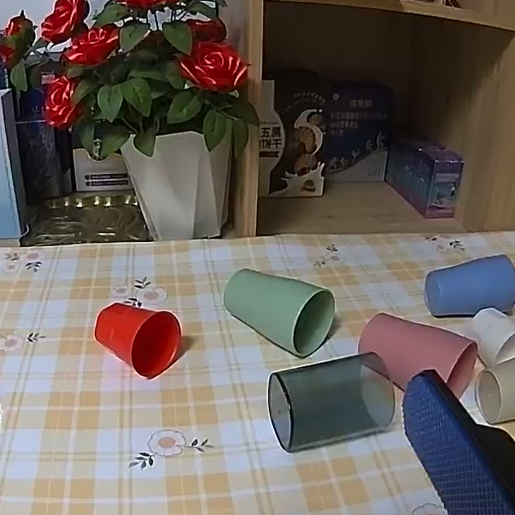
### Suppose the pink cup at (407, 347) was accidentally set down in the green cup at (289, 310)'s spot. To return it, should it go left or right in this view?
Right

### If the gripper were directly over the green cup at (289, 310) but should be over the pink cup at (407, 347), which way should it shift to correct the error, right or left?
Right

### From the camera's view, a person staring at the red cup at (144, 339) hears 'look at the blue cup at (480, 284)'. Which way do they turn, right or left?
Right

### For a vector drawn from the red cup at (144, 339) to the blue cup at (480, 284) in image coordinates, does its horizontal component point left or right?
Right

